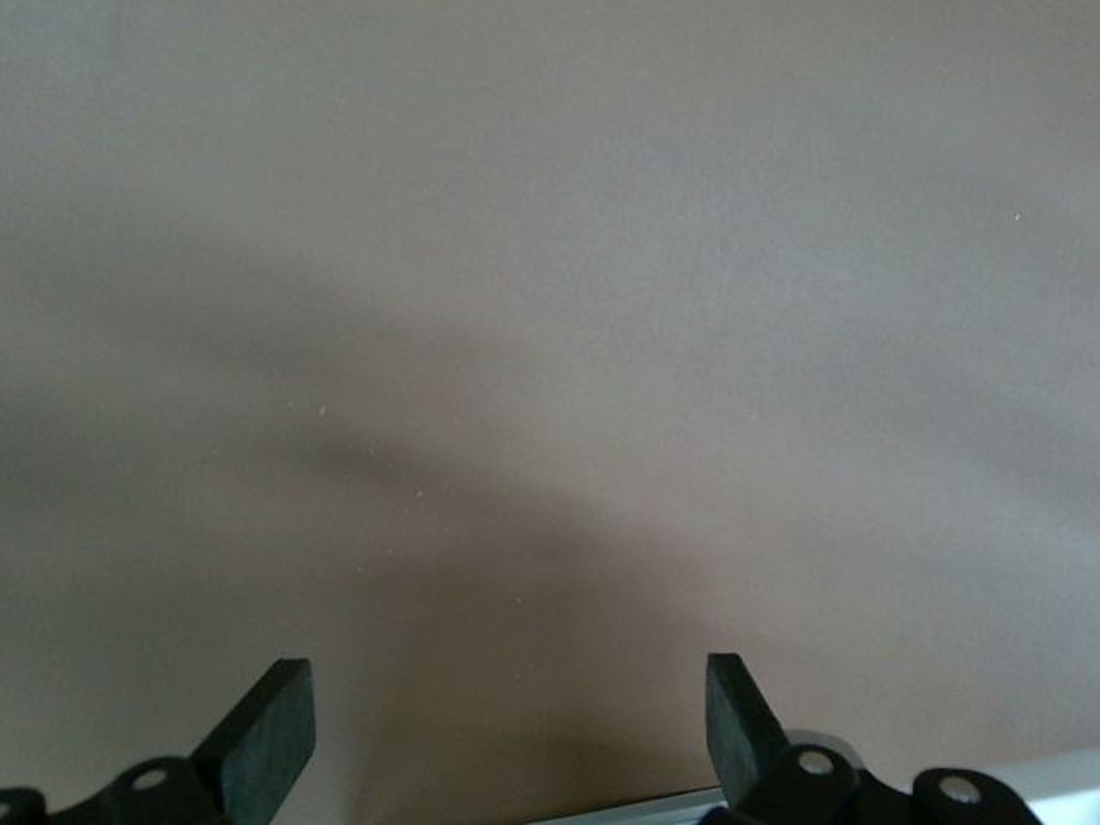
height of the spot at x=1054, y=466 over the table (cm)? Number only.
0.0
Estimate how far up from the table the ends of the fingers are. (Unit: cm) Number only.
18.2
